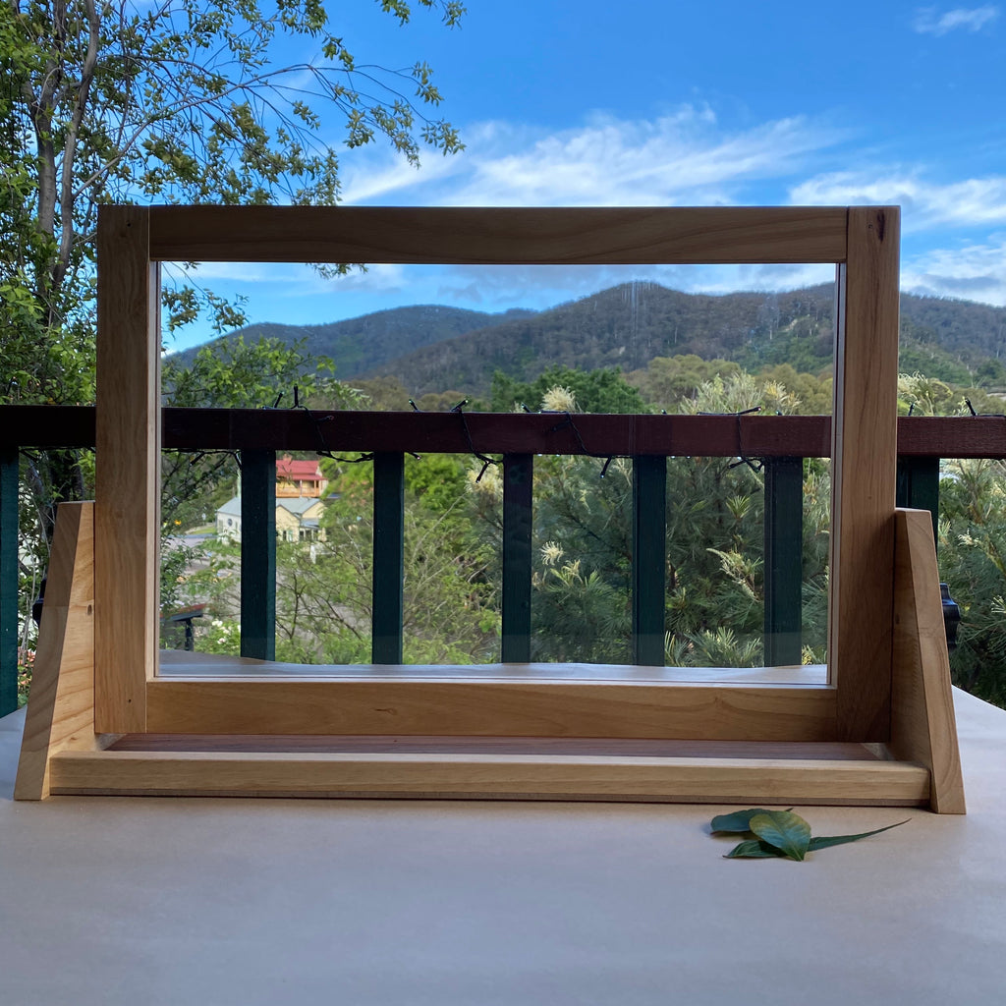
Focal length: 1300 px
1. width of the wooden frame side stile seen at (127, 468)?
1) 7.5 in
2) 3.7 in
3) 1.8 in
3
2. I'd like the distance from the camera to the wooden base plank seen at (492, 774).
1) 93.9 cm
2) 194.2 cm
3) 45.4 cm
1
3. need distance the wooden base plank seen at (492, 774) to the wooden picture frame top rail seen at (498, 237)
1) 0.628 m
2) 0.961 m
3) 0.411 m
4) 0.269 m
3
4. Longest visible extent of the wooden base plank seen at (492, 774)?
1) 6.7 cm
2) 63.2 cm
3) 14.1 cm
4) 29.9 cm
2
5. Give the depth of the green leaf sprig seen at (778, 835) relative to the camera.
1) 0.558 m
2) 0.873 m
2
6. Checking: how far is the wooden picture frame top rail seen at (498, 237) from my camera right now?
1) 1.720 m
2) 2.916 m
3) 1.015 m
3
